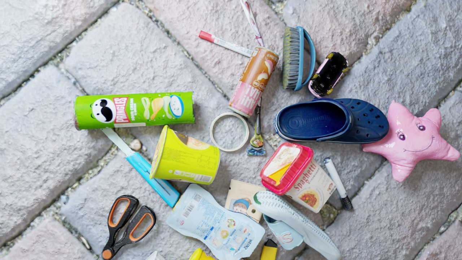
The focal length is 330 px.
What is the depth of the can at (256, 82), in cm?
70.9
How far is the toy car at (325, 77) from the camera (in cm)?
75.4
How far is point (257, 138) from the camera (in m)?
0.725
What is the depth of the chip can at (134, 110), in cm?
67.6
